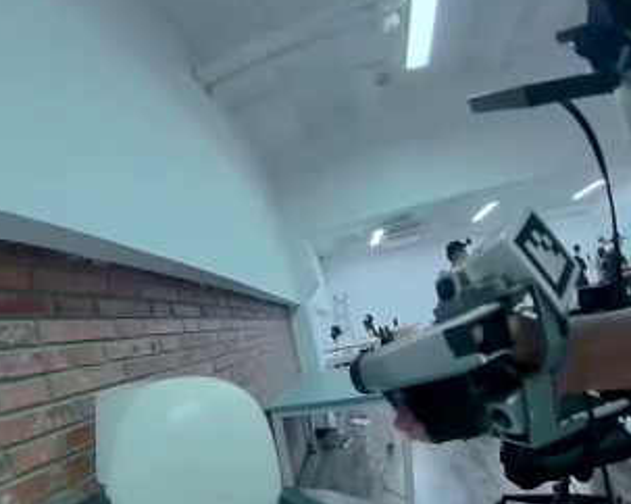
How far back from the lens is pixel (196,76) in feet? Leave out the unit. 6.1
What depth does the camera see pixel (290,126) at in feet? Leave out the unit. 10.5
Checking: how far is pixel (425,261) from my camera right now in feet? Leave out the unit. 21.0
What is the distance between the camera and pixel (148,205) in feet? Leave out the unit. 2.6
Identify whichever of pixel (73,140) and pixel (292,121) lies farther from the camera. pixel (292,121)
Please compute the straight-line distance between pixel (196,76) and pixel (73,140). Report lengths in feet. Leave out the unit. 5.1
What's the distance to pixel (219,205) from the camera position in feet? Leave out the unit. 4.7
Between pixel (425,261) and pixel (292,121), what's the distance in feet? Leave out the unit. 13.8
